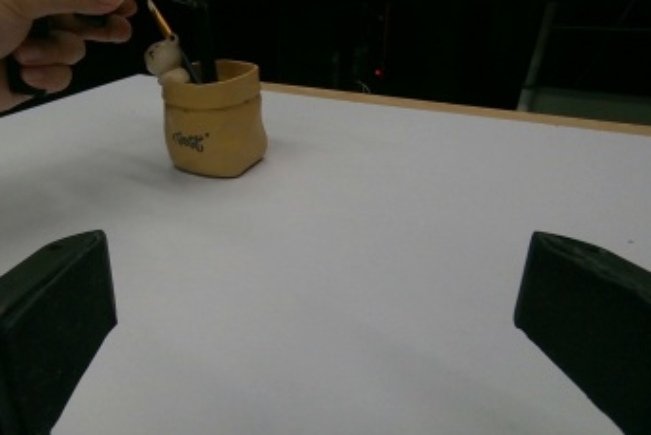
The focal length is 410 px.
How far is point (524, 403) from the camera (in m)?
0.153
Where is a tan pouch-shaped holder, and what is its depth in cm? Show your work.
Pixel: (217, 141)
Edge pixels: (166, 123), (261, 116)
Size in pixels = √((261 − 166)² + (123 − 116)²) = 95 px
Physical size ≈ 7.5 cm
Distance = focal length × physical size / size in pixels = 410 × 7.5 / 95 = 32.4 cm
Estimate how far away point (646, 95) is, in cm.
129.7
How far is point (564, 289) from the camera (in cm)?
7.9
